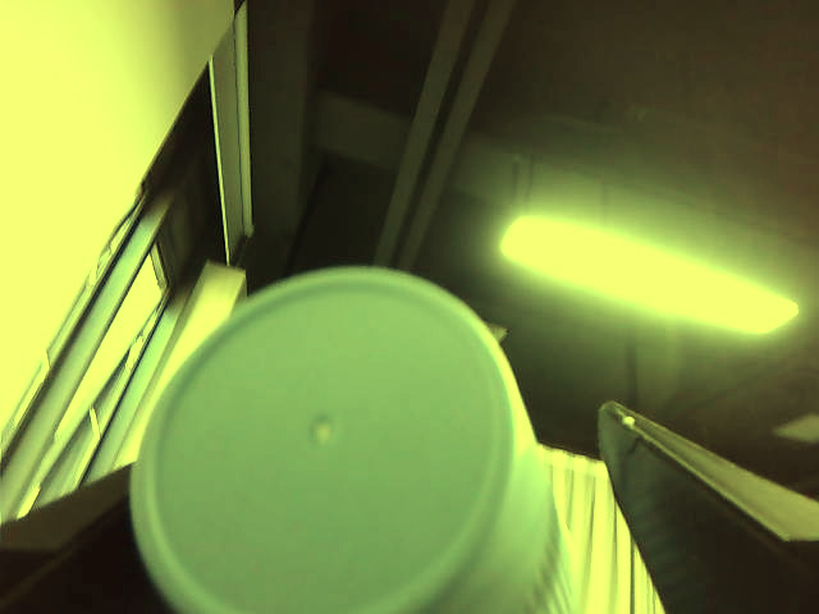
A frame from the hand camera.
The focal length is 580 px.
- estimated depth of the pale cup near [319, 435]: 7.7 cm
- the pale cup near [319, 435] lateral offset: 1.3 cm to the left
